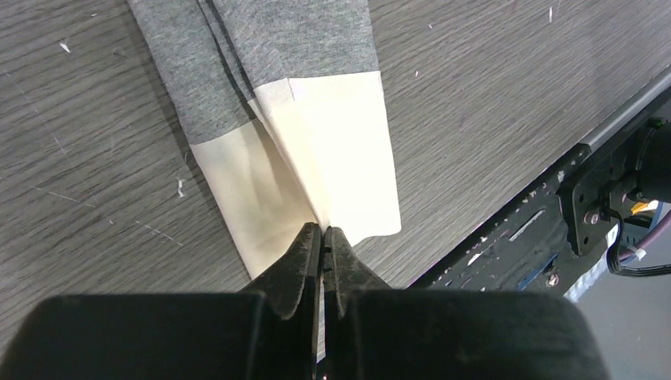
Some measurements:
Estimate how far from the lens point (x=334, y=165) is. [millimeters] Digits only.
163
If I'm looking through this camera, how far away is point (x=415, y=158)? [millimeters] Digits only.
201
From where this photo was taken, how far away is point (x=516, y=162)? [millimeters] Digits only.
247
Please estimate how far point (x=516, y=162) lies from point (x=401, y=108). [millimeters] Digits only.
104
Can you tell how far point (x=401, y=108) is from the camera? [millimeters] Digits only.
189
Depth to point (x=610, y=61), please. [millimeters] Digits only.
280
